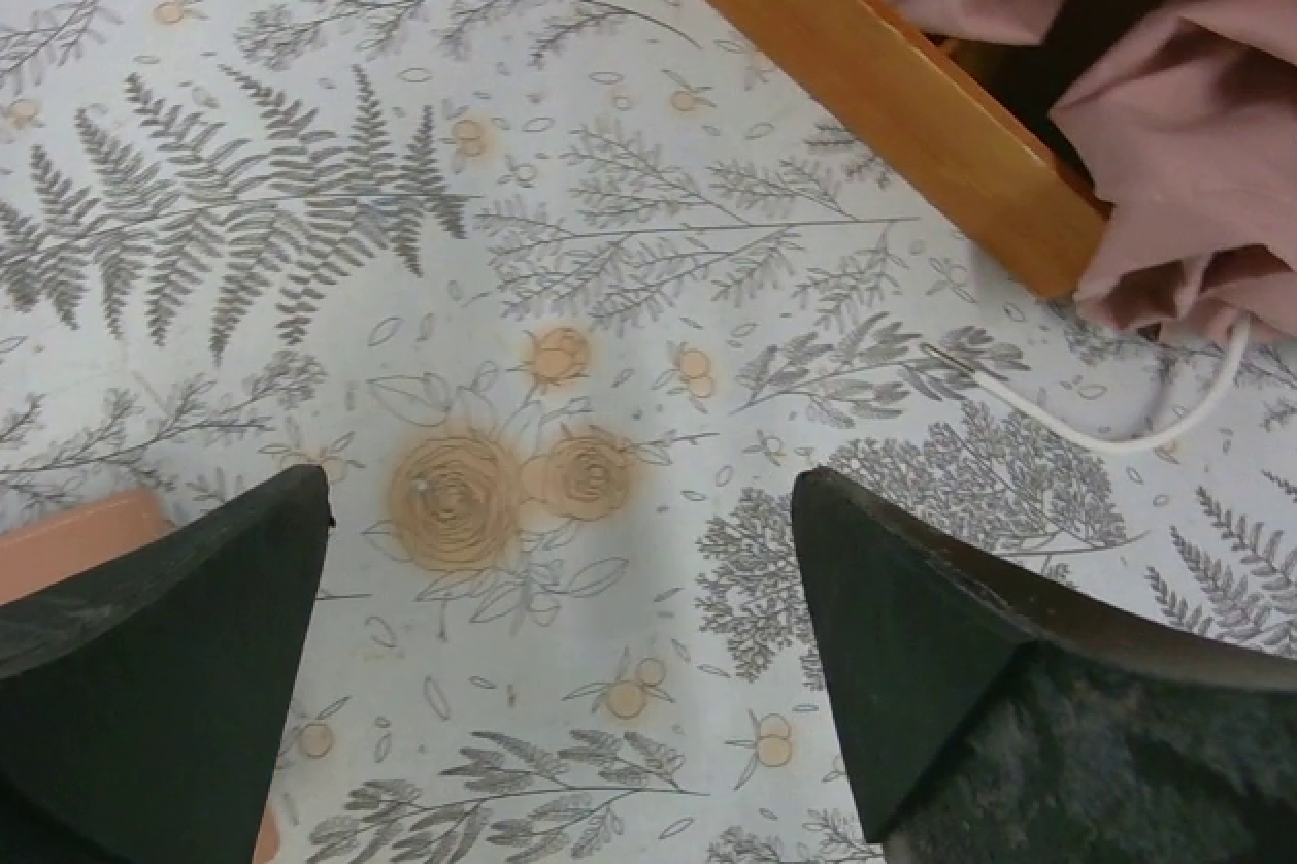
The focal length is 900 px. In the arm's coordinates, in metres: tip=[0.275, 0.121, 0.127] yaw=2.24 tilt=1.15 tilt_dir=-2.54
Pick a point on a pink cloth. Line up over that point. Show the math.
Pink cloth: pixel (1248, 104)
Going straight down, the gripper lands at: (503, 552)
Gap right in the image ≈ 0.208 m
Gap up in the image ≈ 0.123 m
Image right, in the arm's axes = (cos(yaw), sin(yaw)) = (cos(2.24), sin(2.24)) = (-0.620, 0.784)
Image up, in the arm's axes = (-sin(yaw), cos(yaw)) = (-0.784, -0.620)
Move = gap right × image right + gap up × image up = 0.208 × (-0.620, 0.784) + 0.123 × (-0.784, -0.620) = (-0.225, 0.087) m
New position = tip + move = (0.275, 0.121) + (-0.225, 0.087) = (0.050, 0.208) m
Distance to move = √((-0.225)² + 0.087²) = 0.241 m
Lined up to begin with (within 0.02 m)? 0.241 ≥ 0.02, so no
